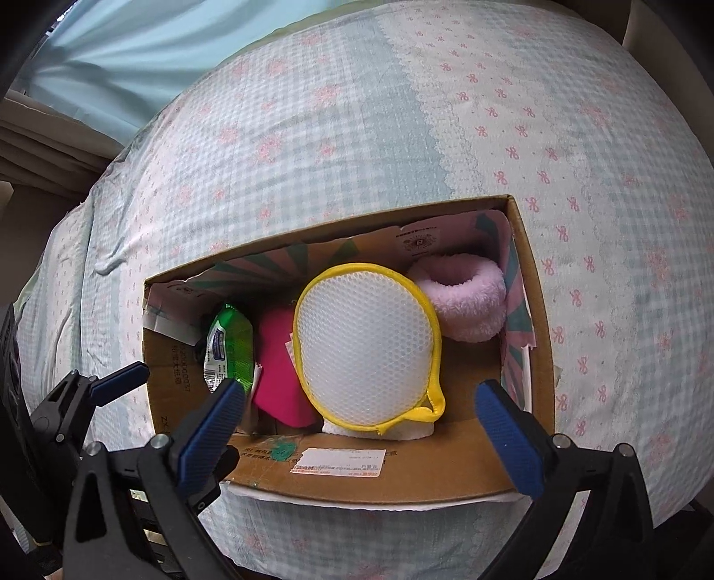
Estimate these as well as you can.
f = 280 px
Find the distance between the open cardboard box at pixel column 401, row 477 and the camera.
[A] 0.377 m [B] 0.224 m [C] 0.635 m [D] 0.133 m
D
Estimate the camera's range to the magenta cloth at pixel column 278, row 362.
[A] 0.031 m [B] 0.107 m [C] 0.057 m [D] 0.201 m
D
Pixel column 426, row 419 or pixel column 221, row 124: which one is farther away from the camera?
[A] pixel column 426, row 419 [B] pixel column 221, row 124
B
